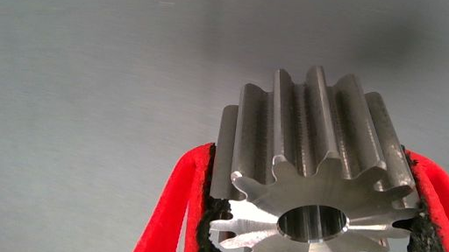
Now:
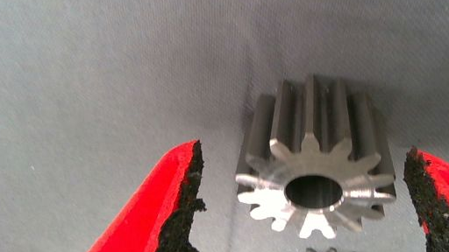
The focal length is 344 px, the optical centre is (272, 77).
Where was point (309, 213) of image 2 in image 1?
moved
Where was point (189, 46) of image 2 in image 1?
out of view
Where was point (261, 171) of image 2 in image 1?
moved
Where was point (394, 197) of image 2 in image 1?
moved
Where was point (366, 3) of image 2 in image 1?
out of view
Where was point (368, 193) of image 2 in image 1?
moved
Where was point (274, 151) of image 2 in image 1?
moved
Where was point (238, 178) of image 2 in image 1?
moved
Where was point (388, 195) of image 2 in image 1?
moved
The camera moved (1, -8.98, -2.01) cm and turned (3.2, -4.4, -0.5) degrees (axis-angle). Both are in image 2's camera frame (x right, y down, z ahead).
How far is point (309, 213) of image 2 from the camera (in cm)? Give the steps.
Match in image 1: it moved, so can't triangulate
Depth ≈ 9.0 cm
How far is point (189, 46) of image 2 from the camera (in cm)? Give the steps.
Match in image 1: out of view, so can't triangulate
Depth ≈ 9.9 cm
